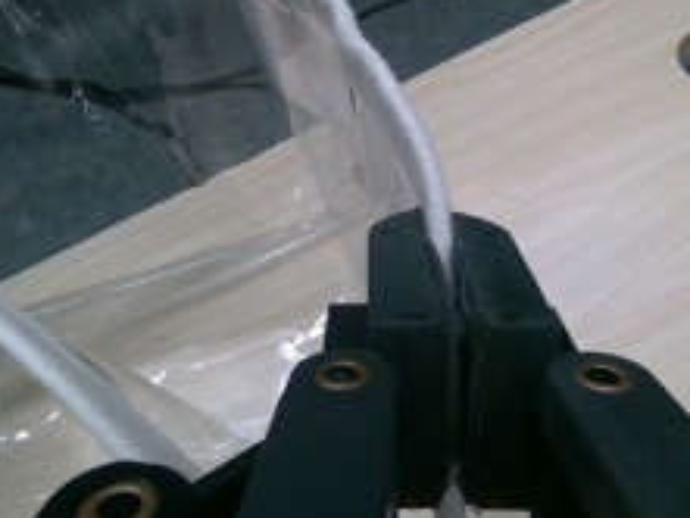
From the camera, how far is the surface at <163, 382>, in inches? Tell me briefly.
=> The estimated depth of the surface at <163, 382> from the camera is 12 inches.
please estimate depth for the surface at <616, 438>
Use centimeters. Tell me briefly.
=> From the lens, the surface at <616, 438> is about 6 centimeters away.
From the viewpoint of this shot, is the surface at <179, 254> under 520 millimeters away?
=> yes
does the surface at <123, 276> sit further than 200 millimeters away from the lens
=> yes
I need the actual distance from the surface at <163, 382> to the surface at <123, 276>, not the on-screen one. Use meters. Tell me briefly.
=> Taking depth into account, the surface at <163, 382> and the surface at <123, 276> are 0.07 meters apart.
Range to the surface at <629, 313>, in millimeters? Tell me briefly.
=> The z-distance from the camera to the surface at <629, 313> is 282 millimeters.
